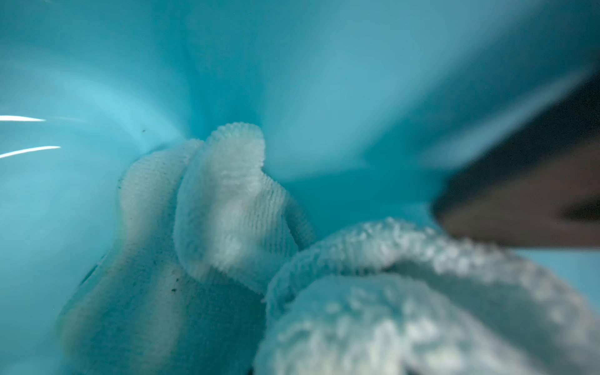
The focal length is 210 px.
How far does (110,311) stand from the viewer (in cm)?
9.1

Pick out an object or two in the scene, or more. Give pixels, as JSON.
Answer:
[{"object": "mint cloth", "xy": [227, 201]}]

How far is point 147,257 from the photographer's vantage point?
0.329 feet
